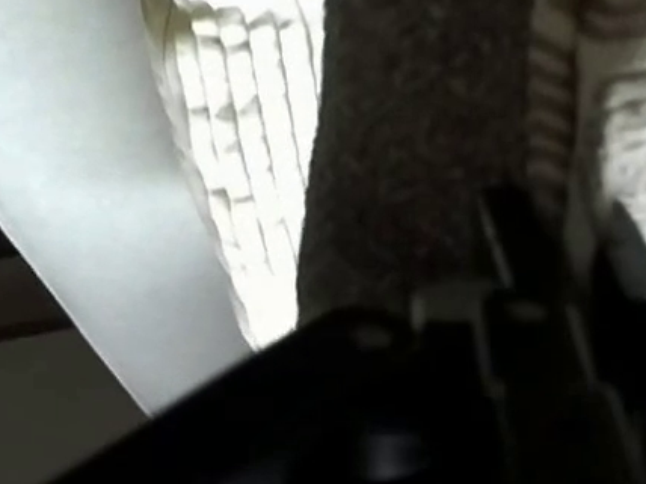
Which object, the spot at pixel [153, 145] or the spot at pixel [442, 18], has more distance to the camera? The spot at pixel [153, 145].
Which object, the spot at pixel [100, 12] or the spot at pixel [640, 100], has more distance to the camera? The spot at pixel [100, 12].
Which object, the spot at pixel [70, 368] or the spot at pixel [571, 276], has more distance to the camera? The spot at pixel [70, 368].
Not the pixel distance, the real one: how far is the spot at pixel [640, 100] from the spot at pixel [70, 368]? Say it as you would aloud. One hundred twenty-one centimetres.
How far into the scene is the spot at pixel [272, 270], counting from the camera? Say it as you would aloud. Fifty-four centimetres.
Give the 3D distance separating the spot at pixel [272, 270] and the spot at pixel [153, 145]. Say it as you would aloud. Nineteen centimetres.
